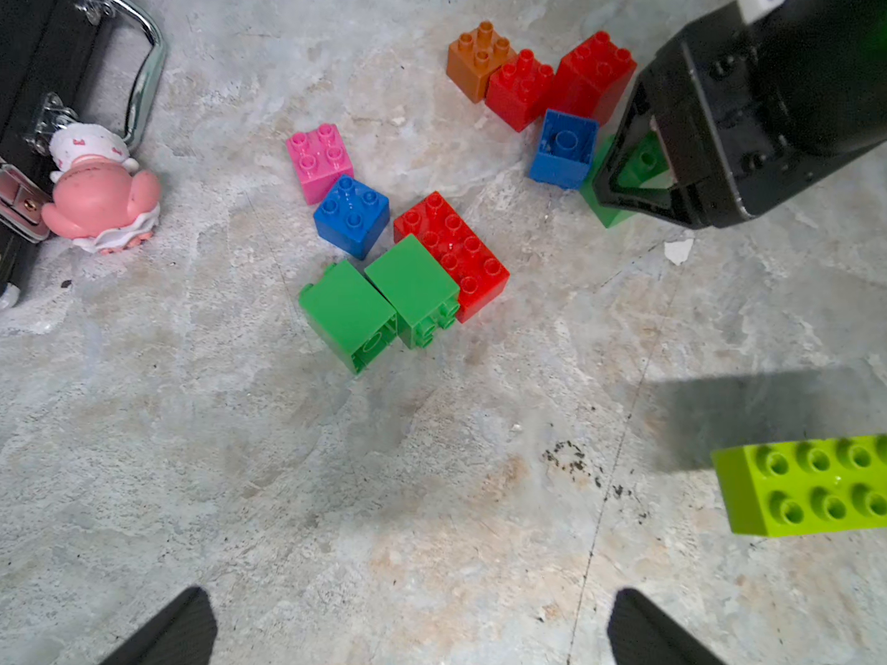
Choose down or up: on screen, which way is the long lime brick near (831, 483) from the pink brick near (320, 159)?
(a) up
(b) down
(b)
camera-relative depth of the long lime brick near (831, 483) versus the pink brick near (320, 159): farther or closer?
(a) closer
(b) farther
(a)
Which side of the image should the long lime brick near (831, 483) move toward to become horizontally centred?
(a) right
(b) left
(b)
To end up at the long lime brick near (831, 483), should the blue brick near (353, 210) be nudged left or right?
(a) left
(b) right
(b)
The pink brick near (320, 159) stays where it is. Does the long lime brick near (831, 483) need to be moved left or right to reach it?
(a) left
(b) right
(a)
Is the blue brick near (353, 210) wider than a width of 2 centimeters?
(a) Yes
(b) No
(a)
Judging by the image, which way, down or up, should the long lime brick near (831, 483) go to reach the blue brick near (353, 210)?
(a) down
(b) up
(b)
